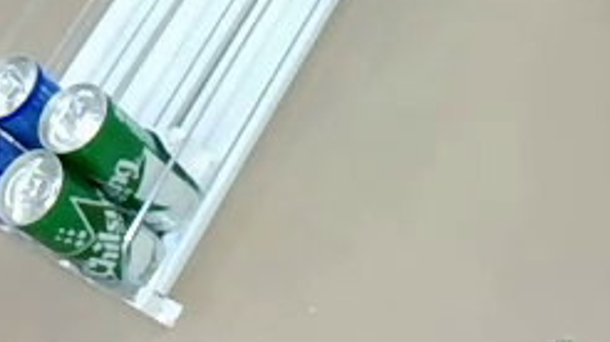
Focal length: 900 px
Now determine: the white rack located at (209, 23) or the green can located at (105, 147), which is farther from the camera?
white rack
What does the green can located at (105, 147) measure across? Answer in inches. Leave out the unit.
1.9
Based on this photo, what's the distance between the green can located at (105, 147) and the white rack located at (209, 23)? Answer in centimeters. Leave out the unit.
21.8
